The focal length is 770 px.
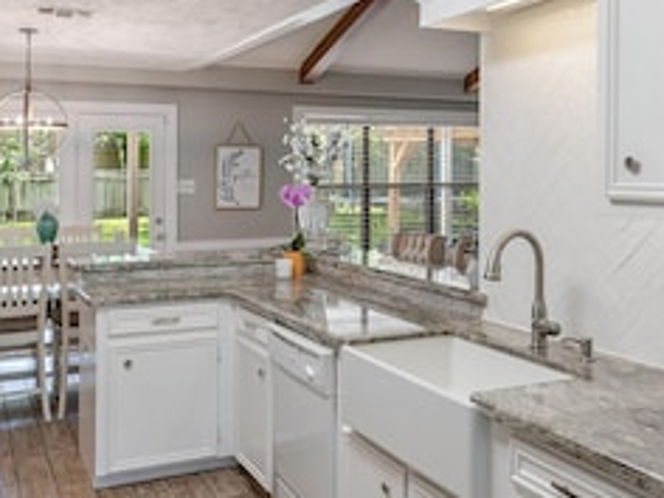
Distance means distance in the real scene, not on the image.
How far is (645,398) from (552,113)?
1.06 m

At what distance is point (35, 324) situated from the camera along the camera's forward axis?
4.74 metres

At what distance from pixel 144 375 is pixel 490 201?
1.79 m

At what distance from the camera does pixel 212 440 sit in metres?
3.81

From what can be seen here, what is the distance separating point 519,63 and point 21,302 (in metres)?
3.37

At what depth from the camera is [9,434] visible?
449 cm

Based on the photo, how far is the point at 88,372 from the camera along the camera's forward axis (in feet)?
12.0

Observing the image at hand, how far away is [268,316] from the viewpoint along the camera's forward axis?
3.31 meters

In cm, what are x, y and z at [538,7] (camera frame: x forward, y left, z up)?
(266, -73, 87)

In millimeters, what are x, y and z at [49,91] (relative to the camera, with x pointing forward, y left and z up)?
(6595, 2476, 1398)

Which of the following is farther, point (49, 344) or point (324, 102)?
point (324, 102)

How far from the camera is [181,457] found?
3.75 m

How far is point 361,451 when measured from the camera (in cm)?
261

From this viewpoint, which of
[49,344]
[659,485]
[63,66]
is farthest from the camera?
[63,66]

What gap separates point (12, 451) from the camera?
13.8ft

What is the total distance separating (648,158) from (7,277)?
3962mm

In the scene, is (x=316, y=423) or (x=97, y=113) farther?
(x=97, y=113)

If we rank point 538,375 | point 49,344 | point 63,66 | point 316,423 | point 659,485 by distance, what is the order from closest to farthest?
point 659,485 < point 538,375 < point 316,423 < point 49,344 < point 63,66

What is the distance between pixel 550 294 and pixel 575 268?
15 centimetres

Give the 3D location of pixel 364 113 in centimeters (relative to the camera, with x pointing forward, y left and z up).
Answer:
(774, -33, 140)

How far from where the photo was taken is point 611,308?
2437mm

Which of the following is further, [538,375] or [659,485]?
[538,375]

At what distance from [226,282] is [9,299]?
1.51 m
